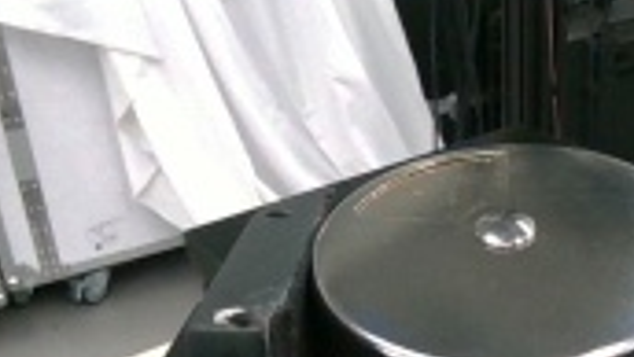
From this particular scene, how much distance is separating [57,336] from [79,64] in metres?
0.626

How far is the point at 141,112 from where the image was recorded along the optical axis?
5.995 feet

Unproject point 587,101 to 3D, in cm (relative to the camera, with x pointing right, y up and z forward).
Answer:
(67.9, 19.5, 194.1)

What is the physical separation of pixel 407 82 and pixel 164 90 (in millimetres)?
603

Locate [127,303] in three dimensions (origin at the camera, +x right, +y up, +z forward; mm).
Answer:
(-454, -308, 2030)

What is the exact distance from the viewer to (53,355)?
1854 millimetres

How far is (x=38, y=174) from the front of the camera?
6.160 feet

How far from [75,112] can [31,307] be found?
53.7 cm

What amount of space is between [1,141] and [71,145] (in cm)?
14.0

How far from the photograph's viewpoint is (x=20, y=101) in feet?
5.929

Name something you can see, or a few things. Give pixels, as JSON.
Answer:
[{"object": "lid", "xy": [514, 252]}]

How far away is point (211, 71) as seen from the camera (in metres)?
1.894

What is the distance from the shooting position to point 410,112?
6.800 ft

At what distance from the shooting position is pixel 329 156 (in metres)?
2.055

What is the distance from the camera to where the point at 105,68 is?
182.7 cm
